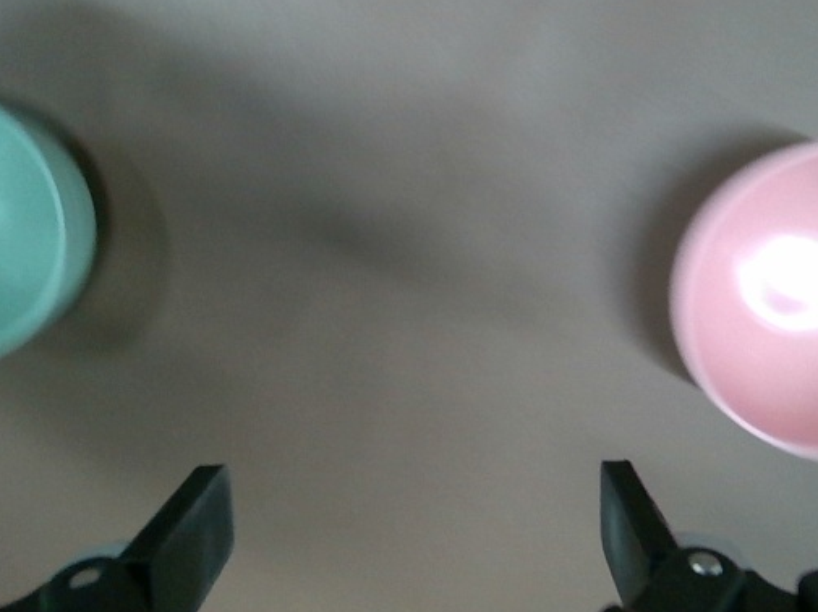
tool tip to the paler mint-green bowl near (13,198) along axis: 18.4 cm.
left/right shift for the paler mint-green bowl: 22.9 cm to the left.
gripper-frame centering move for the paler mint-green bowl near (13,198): 22.9 cm to the left, then 6.3 cm up.
